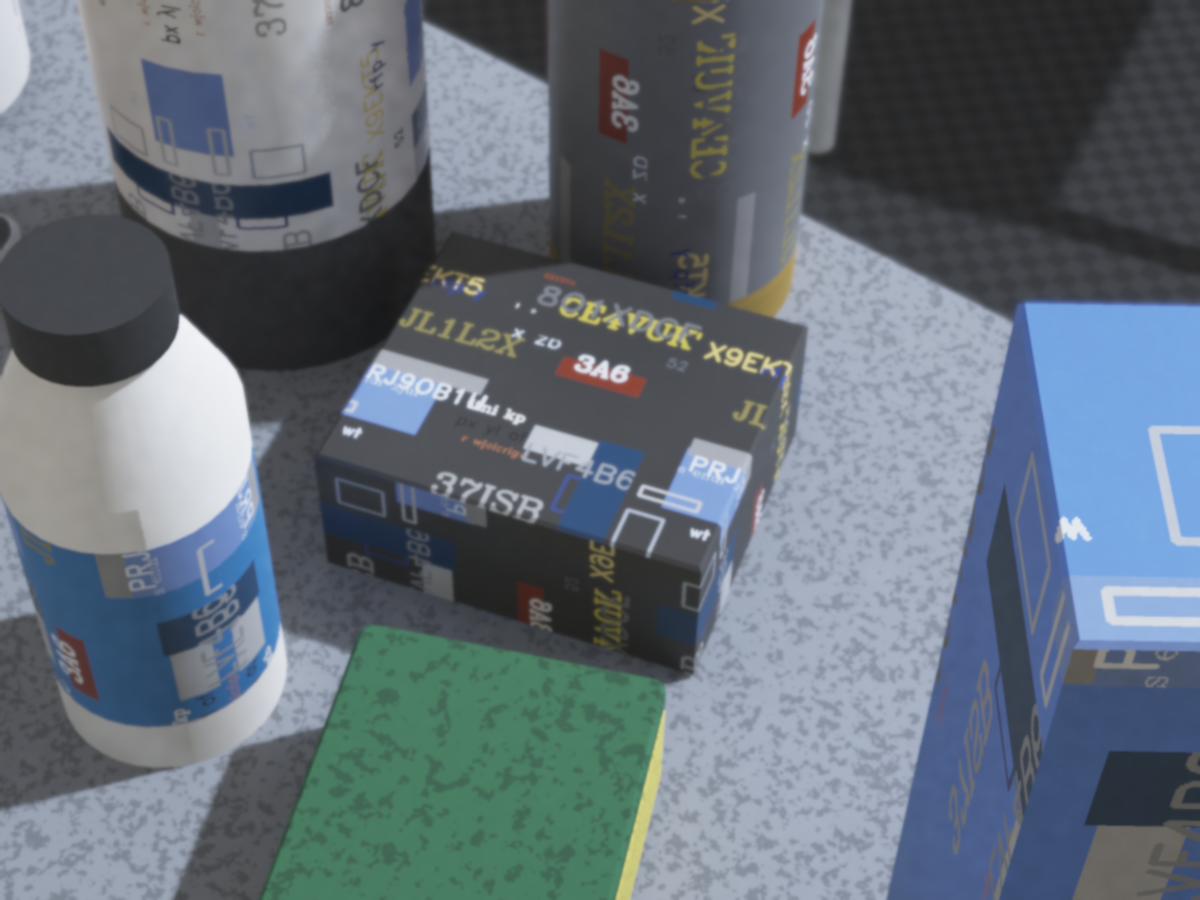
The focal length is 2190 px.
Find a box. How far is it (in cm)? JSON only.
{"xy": [564, 449], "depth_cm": 46.4}
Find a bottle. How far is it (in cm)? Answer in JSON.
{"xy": [134, 499], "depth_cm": 39.2}
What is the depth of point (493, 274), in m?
0.499
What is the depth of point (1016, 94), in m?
1.761
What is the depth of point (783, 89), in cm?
48.4
